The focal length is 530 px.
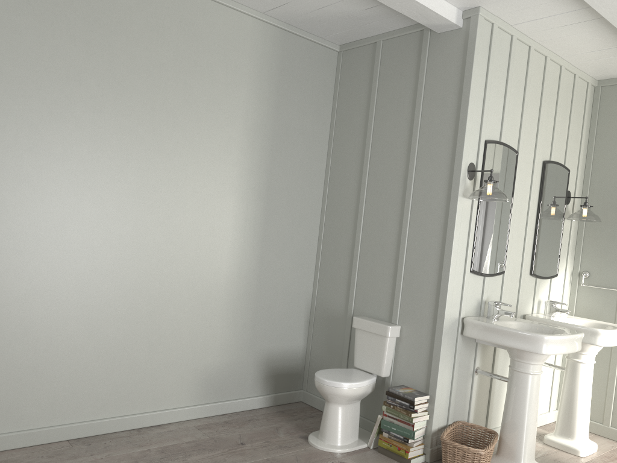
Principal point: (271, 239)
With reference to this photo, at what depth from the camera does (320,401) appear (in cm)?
400

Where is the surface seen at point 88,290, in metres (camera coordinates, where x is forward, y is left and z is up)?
(3.06, 1.05, -0.29)

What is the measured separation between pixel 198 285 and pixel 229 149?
930 millimetres

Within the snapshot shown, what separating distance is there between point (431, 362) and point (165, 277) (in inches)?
68.6

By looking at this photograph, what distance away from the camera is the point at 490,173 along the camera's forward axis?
3190 mm

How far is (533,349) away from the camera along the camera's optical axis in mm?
2987

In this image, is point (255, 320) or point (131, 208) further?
point (255, 320)

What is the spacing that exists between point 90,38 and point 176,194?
1006 mm

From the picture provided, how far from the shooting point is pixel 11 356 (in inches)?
111

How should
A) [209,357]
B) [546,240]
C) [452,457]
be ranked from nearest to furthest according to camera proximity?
[452,457] < [209,357] < [546,240]

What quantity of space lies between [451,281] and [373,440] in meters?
1.11

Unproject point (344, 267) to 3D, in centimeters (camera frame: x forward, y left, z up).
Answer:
(393, -54, -20)

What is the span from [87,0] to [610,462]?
4.38m

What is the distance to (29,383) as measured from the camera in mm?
2902

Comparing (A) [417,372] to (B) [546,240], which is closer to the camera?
(A) [417,372]

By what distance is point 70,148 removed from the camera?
293 cm

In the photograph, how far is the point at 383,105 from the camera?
374 centimetres

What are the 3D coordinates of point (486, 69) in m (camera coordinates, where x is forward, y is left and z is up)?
(3.31, -1.34, 1.06)

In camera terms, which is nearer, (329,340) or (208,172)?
(208,172)

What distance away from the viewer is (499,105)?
135 inches

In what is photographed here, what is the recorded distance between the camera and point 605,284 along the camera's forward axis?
416cm

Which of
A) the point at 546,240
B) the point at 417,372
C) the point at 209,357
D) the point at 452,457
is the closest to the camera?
the point at 452,457

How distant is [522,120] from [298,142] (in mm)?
1538
